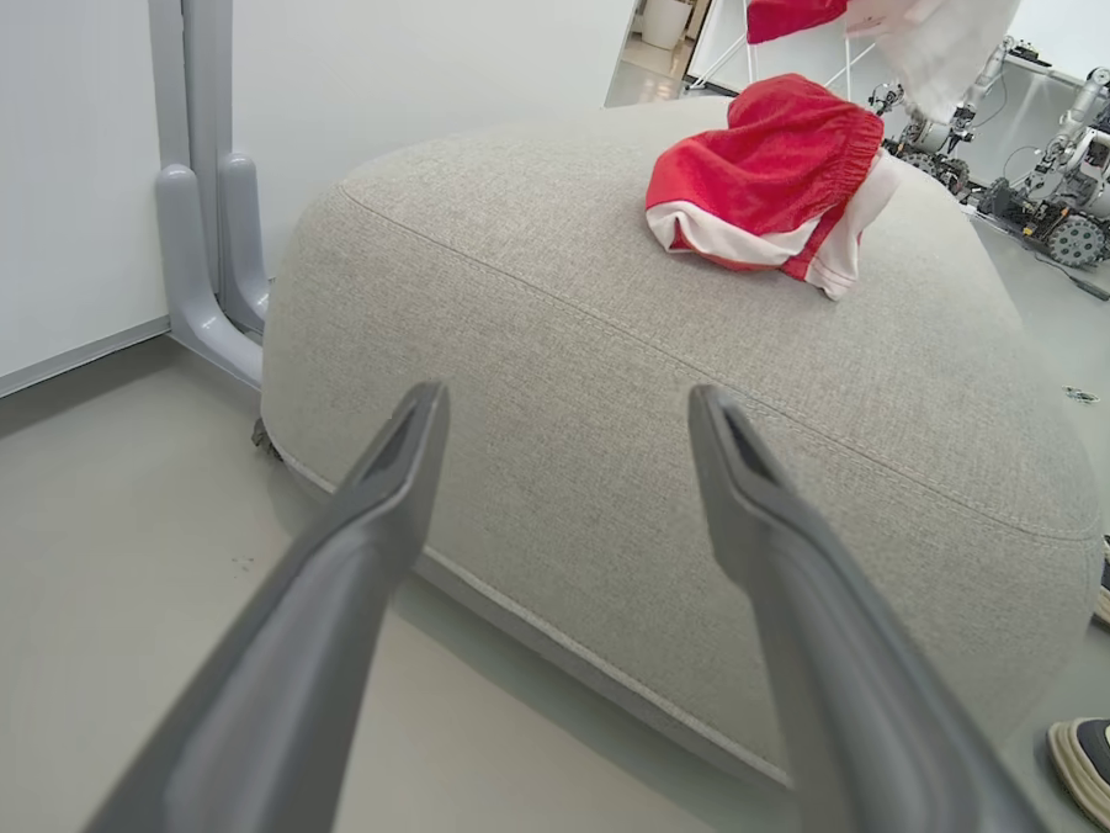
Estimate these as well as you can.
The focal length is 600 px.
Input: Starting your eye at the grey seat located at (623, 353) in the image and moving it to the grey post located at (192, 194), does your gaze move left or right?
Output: left
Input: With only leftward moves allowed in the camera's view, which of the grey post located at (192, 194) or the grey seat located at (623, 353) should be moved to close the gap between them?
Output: the grey seat
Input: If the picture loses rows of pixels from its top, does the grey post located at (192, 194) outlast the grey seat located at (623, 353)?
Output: no
